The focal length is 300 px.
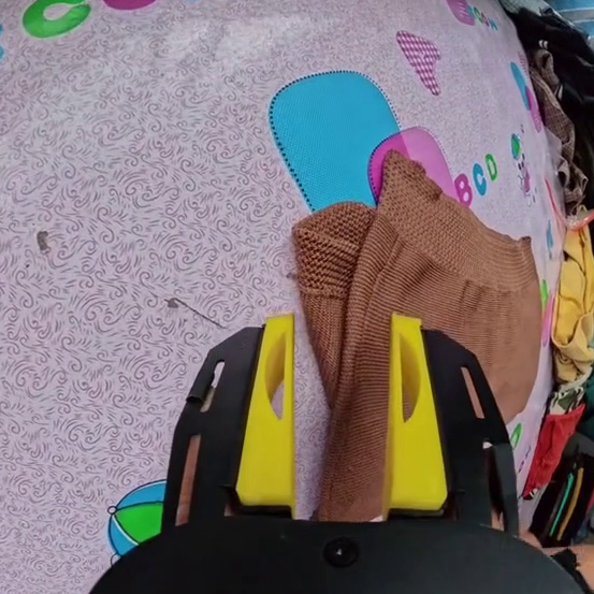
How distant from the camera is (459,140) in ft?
0.946

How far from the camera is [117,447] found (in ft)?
0.421

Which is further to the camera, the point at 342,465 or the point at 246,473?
the point at 342,465

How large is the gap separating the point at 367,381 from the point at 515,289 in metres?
0.289

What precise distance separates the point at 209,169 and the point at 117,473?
166 mm

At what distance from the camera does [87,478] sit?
11.8cm

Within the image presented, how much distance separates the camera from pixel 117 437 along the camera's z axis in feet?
0.423

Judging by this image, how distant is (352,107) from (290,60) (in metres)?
0.059

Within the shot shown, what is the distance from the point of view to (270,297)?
0.175 m

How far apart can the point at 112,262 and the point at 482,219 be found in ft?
1.221

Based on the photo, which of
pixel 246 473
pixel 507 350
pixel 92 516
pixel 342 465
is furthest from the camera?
pixel 507 350

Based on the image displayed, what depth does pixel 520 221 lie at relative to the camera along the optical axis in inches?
16.05

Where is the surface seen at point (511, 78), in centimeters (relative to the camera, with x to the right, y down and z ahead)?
(42.3, -46.8, 43.2)

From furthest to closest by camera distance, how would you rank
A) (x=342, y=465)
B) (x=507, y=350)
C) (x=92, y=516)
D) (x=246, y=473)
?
(x=507, y=350) → (x=342, y=465) → (x=92, y=516) → (x=246, y=473)

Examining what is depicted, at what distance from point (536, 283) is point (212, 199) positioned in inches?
19.35

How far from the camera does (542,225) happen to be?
50.0 cm

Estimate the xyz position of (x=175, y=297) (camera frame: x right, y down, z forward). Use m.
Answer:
(-0.061, -0.001, 0.146)

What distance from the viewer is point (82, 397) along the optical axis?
0.121 m

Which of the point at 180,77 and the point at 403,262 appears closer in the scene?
the point at 180,77

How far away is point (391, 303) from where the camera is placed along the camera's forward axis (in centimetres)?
20.7

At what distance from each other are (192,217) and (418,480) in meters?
0.148

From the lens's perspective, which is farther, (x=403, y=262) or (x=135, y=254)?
(x=403, y=262)

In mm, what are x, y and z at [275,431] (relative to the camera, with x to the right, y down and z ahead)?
(-6, 35, 76)
